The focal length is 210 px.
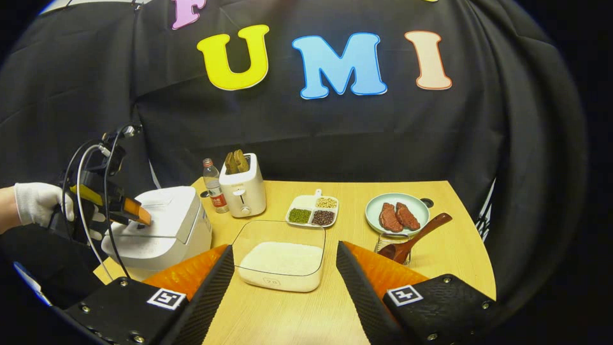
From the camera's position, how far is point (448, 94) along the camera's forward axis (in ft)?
2.045

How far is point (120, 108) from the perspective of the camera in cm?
73.6

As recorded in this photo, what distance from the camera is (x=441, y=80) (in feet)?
1.982

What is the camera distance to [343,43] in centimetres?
61.2

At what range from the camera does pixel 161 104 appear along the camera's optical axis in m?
0.809

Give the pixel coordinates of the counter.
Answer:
[288,330]

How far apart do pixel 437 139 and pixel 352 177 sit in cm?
42.1

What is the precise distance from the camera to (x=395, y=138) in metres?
0.760

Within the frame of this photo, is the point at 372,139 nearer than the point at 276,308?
No

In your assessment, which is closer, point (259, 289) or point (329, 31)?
point (259, 289)

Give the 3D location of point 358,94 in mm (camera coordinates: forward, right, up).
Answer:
(702, 202, 328)

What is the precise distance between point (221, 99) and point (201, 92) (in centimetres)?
11.6

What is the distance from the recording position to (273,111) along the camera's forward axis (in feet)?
2.554

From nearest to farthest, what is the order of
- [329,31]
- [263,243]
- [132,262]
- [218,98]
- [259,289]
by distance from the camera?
[132,262] < [259,289] < [263,243] < [329,31] < [218,98]

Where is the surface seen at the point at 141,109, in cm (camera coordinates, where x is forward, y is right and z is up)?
(83.6, -93.0, 40.2)

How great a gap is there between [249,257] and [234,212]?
21.3 cm

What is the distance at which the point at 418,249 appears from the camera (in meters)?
0.432

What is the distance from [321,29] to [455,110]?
645 millimetres
